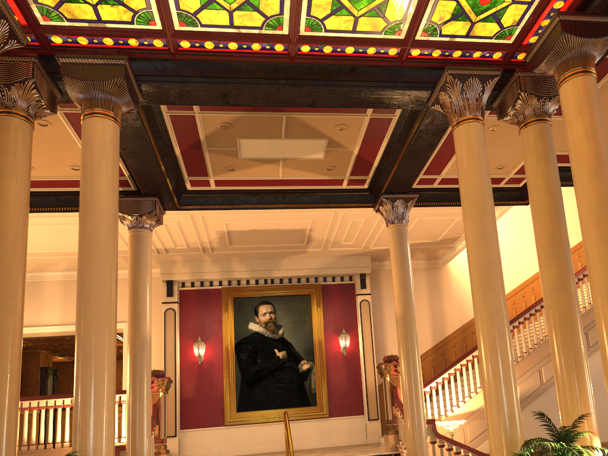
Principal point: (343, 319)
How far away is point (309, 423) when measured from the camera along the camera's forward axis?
1281 centimetres

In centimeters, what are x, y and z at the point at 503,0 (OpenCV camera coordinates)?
(154, -320, 516)

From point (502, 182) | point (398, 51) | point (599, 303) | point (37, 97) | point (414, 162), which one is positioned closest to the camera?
point (599, 303)

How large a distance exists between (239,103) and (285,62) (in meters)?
0.71

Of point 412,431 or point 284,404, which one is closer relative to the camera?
point 412,431

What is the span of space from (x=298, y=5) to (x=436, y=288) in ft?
32.8

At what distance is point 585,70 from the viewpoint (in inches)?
200

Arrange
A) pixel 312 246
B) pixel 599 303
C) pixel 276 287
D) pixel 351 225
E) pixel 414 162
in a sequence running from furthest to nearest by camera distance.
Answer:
pixel 276 287, pixel 312 246, pixel 351 225, pixel 414 162, pixel 599 303

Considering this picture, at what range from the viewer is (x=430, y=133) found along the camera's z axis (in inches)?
275

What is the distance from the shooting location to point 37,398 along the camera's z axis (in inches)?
343

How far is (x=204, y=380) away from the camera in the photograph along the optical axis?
41.4ft

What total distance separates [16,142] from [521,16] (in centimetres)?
521

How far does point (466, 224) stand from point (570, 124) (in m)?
1.36

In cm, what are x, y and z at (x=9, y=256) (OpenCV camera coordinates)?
(-309, -59, 475)

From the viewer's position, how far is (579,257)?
595 inches

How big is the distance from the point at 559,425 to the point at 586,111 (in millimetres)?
6748

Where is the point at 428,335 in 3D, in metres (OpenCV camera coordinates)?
(2.27, 0.41, 13.97)

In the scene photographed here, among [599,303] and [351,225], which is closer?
[599,303]

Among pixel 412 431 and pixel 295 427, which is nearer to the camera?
pixel 412 431

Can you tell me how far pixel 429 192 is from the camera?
9.46 metres

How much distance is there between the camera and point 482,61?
238 inches

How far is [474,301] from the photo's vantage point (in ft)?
18.1

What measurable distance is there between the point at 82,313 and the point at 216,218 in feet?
19.4
